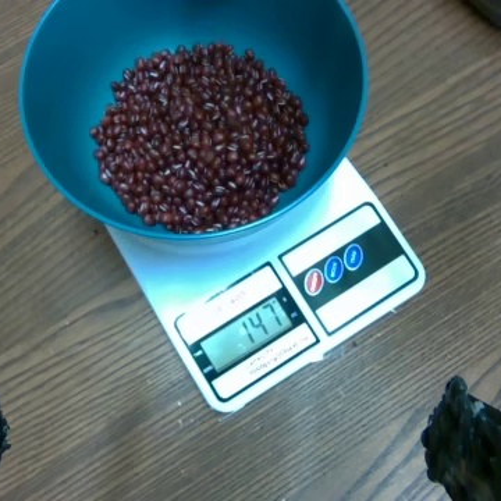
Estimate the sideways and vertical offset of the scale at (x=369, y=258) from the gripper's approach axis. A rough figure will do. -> 9 centimeters to the right, 5 centimeters down
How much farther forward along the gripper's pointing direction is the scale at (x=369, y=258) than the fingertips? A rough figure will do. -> Around 17 centimeters
